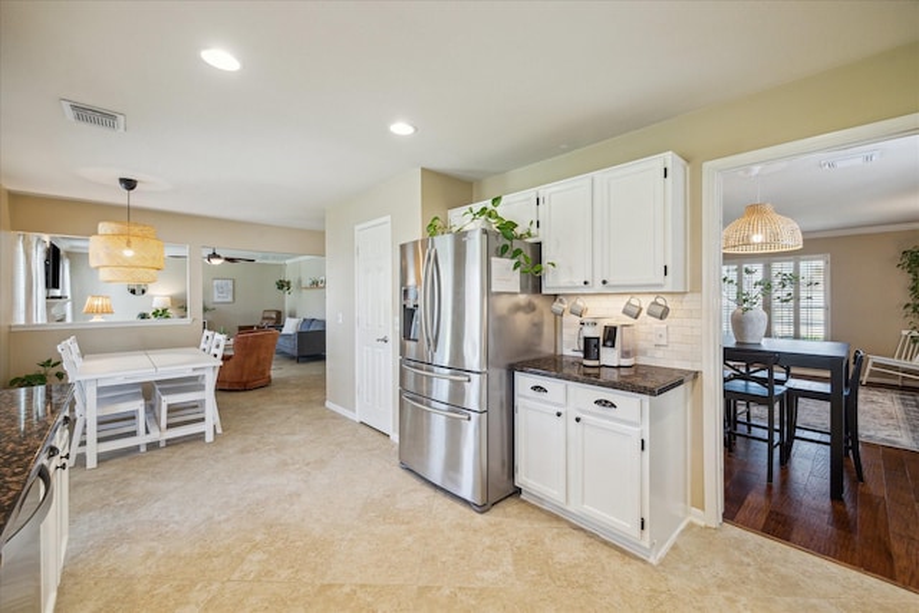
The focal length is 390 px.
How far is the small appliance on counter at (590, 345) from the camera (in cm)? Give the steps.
Opposite edges: (590, 318), (589, 366)
Actual size: about 31.5 cm
Size in the image = sqrt((590 - 589)^2 + (366 - 318)^2) = 48 px
Depth = focal length * actual size / size in the image = 390 * 31.5 / 48 = 255.9 cm
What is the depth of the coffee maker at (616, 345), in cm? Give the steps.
Opposite edges: (618, 323), (618, 367)
Actual size: about 28.1 cm
Size in the image = 367 - 323 = 44 px
Depth = focal length * actual size / size in the image = 390 * 28.1 / 44 = 249.1 cm
